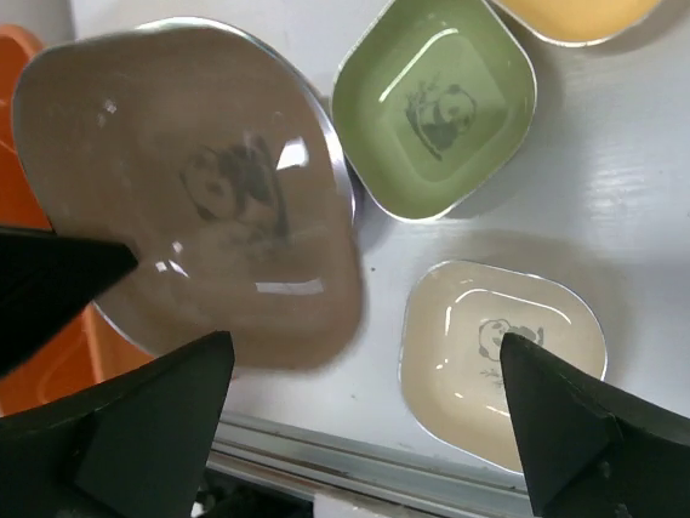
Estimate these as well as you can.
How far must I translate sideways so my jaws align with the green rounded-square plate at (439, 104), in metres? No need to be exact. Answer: Right 0.05 metres.
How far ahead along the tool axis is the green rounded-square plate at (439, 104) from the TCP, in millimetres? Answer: 252 millimetres.
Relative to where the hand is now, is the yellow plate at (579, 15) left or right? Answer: Right.
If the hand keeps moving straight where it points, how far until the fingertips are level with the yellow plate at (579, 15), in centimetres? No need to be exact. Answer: 23 centimetres.
